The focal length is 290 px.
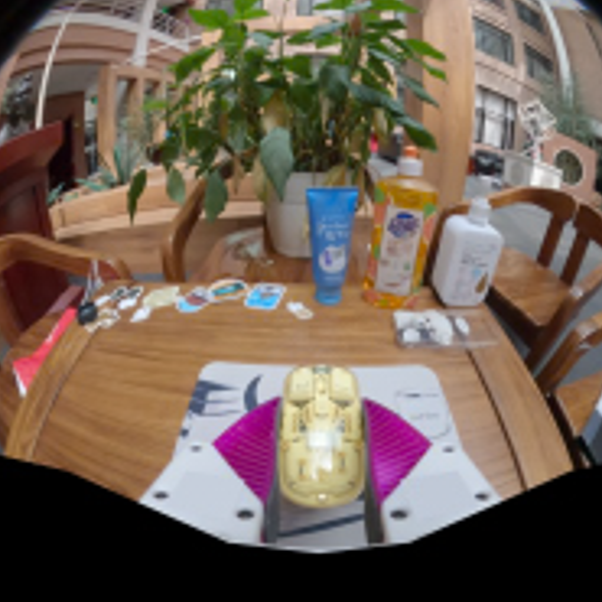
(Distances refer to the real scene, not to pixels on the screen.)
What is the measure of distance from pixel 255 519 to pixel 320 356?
0.845ft

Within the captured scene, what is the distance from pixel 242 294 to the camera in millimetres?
422

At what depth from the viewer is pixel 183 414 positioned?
0.25 metres

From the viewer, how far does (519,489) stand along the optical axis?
0.499 feet

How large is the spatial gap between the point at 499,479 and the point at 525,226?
11.798 ft

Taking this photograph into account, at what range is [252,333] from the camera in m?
0.35

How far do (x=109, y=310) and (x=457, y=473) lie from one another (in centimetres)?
48.1

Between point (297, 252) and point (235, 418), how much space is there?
655mm

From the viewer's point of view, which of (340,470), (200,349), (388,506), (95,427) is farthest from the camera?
(200,349)

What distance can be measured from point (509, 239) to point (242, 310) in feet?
9.04

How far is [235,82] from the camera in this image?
56.0 centimetres

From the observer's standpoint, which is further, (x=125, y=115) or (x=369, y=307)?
(x=125, y=115)

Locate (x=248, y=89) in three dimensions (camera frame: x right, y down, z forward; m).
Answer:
(-0.143, -0.535, 0.566)

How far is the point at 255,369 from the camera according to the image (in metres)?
0.30

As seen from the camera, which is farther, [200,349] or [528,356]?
[528,356]

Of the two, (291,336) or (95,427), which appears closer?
(95,427)

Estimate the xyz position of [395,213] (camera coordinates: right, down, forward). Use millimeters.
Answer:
(112, -105, 316)

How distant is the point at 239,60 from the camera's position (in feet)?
1.65

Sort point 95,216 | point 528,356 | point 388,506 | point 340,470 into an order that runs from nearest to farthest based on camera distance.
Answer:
point 388,506 < point 340,470 < point 528,356 < point 95,216

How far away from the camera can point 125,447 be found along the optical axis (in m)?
0.21

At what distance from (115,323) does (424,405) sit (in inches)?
16.73

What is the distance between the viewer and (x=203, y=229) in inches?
54.39

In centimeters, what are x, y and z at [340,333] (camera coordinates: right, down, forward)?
(4.8, 4.1, 35.1)
